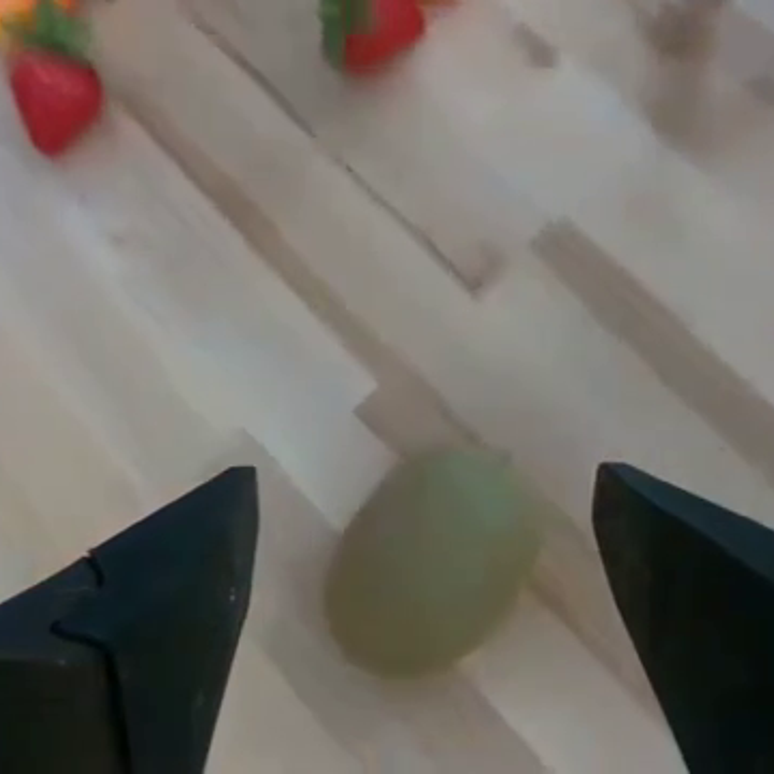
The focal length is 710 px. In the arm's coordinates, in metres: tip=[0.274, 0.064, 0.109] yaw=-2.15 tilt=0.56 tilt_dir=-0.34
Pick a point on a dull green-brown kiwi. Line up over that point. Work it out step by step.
Dull green-brown kiwi: pixel (431, 557)
Where the gripper would land: (463, 507)
Offset right in the image ≈ -0.009 m
Offset up in the image ≈ -0.014 m
Image right, in the arm's axes = (cos(yaw), sin(yaw)) = (cos(-2.15), sin(-2.15)) = (-0.547, -0.837)
Image up, in the arm's axes = (-sin(yaw), cos(yaw)) = (0.837, -0.547)
Move = offset right × image right + offset up × image up = -0.009 × (-0.547, -0.837) + (-0.014) × (0.837, -0.547) = (-0.007, 0.015) m
New position = tip + move = (0.274, 0.064) + (-0.007, 0.015) = (0.267, 0.079) m
Distance to move = √((-0.007)² + 0.015²) = 0.017 m
Already lined up (within 0.02 m)? 0.017 < 0.02, so yes
